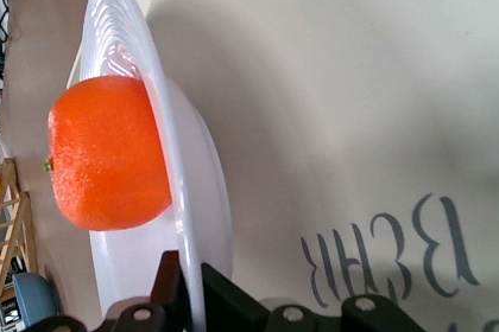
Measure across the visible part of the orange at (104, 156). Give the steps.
Actual span ≈ 6.9 cm
Edge pixels: (89, 80), (119, 230)
Span in pixels = √((119 − 89)² + (230 − 80)²) = 153 px
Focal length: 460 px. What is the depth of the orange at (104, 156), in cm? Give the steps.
Distance from the camera = focal length × actual span ÷ span in pixels = 460 × 6.9 ÷ 153 = 20.7 cm
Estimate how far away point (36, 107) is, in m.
0.622
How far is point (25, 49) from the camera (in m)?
0.599
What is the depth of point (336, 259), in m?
0.179
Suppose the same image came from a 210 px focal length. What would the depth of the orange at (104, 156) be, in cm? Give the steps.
Distance from the camera = focal length × actual span ÷ span in pixels = 210 × 6.9 ÷ 153 = 9.5 cm
